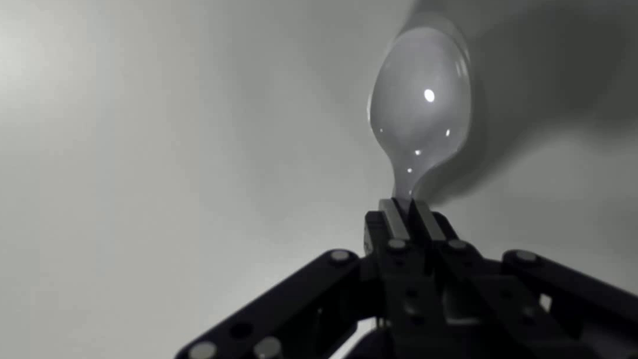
pixel 105,192 distance to camera: 26cm
deeper object, the white plastic spoon located at 421,96 vs pixel 29,82: pixel 29,82
which nearer pixel 526,19 vs pixel 165,27: pixel 526,19
